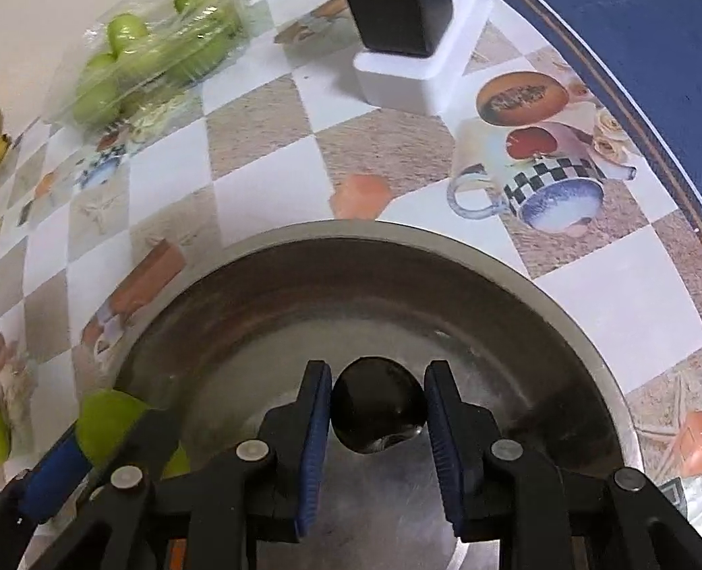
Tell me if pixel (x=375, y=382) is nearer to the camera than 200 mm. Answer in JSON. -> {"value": true}
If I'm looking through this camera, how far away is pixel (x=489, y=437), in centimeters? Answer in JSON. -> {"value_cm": 8.4}
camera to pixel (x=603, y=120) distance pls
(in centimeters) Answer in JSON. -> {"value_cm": 17.4}
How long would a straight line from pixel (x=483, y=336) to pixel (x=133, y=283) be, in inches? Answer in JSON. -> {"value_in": 7.7}
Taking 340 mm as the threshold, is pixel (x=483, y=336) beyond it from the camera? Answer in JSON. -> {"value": false}
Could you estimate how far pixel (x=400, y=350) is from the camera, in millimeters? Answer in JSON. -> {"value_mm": 170}
